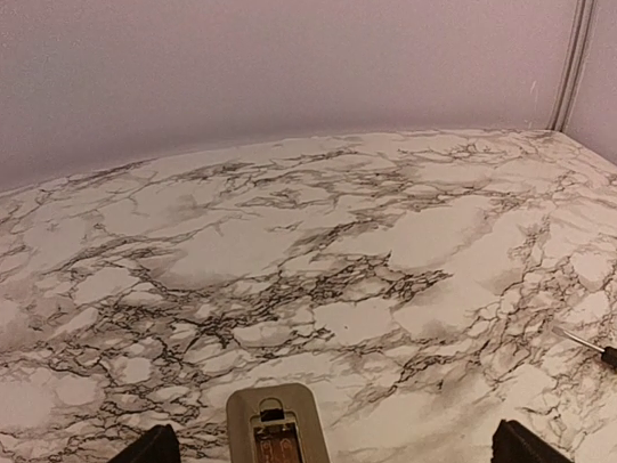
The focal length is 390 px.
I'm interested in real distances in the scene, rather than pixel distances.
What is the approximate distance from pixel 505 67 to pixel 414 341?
618mm

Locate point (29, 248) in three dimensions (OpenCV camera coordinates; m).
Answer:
(-0.288, 0.013, 0.327)

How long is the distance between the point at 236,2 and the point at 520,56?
533 millimetres

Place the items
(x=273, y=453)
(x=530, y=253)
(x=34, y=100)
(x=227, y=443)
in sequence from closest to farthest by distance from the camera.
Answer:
(x=273, y=453)
(x=227, y=443)
(x=530, y=253)
(x=34, y=100)

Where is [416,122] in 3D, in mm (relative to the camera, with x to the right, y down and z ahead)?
(186, -191, 636)

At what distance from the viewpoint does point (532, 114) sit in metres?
0.709

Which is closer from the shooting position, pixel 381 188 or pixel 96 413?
pixel 96 413

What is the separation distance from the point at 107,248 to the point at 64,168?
24.7 centimetres

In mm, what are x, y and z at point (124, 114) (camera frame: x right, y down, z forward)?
(-254, -162, 478)

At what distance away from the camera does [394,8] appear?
0.511m

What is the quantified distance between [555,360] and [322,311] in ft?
0.591

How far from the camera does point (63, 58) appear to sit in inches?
15.94

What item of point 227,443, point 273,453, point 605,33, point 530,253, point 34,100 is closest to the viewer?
point 273,453

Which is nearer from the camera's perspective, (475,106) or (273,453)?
(273,453)

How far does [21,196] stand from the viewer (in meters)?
0.415

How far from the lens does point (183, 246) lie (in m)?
0.333

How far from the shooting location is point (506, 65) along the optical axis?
62.2 centimetres

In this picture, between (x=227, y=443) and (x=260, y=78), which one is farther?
(x=260, y=78)

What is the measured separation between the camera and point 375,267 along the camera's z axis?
31.7 cm

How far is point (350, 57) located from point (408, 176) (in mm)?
218

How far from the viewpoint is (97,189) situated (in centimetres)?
42.4

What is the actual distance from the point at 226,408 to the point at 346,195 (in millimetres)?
274

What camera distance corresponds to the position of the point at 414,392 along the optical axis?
0.714 feet
